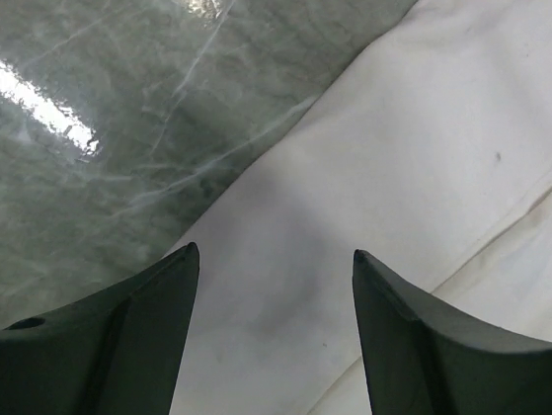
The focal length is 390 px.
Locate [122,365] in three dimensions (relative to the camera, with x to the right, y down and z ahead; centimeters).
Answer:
(-3.4, 3.5, 8.6)

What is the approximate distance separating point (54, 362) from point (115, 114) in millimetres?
112

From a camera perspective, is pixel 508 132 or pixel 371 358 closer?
pixel 371 358

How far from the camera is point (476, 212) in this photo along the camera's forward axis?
21.7 centimetres

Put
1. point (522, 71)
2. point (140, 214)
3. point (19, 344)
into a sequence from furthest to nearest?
1. point (522, 71)
2. point (140, 214)
3. point (19, 344)

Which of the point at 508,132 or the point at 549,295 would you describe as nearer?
the point at 508,132

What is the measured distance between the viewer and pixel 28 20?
0.441 ft

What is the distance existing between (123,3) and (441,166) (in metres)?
0.162

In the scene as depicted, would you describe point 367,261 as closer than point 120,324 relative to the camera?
No

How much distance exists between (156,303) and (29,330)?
0.127 feet

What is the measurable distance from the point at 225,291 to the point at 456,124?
144mm

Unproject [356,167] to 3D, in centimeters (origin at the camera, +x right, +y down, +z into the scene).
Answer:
(3.9, -1.9, 18.7)

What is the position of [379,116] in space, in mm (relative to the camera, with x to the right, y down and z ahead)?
(49, -43, 181)

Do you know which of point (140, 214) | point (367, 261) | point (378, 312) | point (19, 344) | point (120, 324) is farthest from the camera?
point (140, 214)

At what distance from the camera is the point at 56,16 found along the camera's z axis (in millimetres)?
136

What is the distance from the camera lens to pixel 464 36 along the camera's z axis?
178 mm

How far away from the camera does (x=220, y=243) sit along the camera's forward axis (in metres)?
0.182

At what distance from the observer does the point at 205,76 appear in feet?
0.510

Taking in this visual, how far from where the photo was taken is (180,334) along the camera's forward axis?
12.7 cm

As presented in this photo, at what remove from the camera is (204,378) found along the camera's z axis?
20.6 cm

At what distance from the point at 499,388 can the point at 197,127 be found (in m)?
0.140

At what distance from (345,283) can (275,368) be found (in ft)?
0.206

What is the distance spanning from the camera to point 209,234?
0.179 metres
